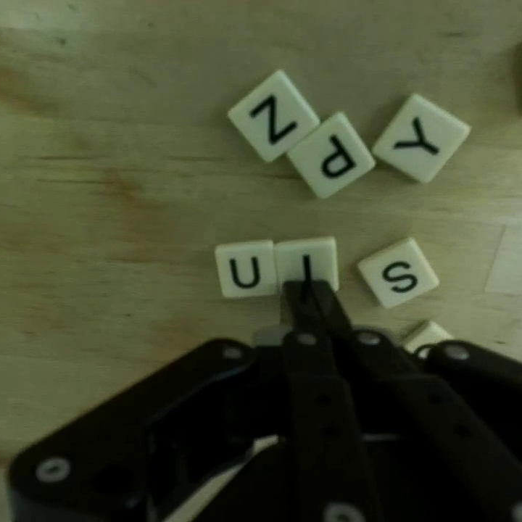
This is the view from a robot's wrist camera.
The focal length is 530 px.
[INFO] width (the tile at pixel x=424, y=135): 2 cm
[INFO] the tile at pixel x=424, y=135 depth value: 14 cm
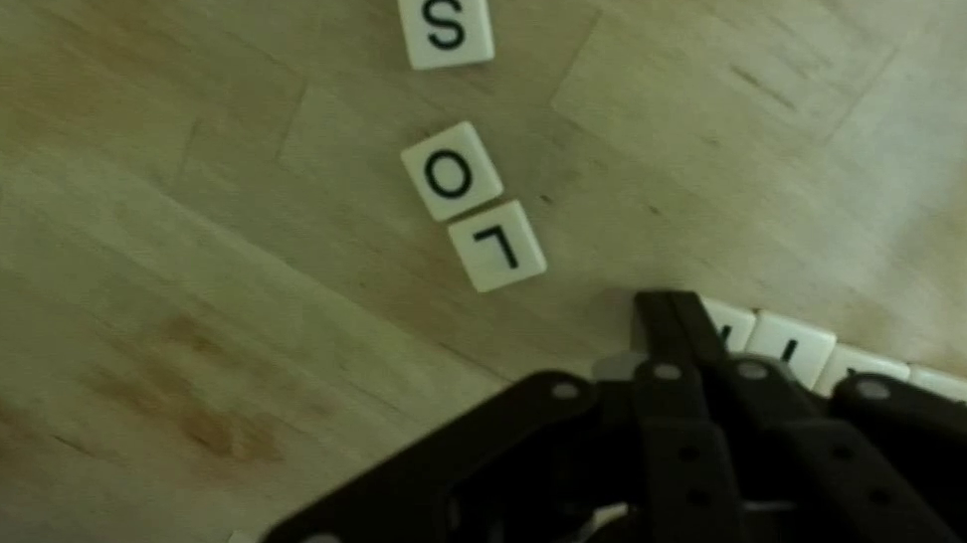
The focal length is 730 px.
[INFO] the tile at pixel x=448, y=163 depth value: 17 cm
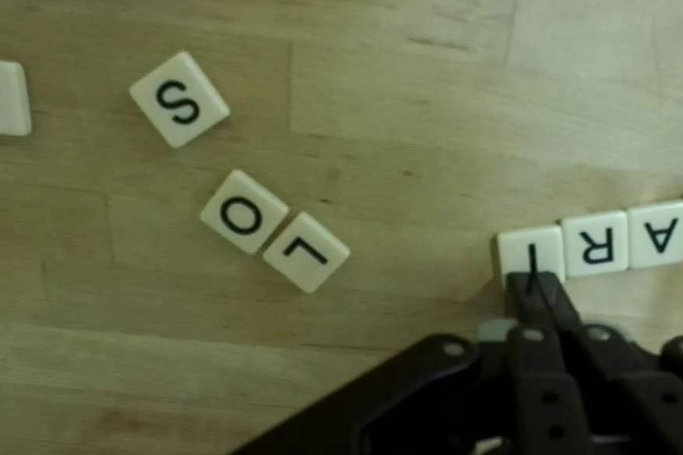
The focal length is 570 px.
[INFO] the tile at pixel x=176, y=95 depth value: 15 cm
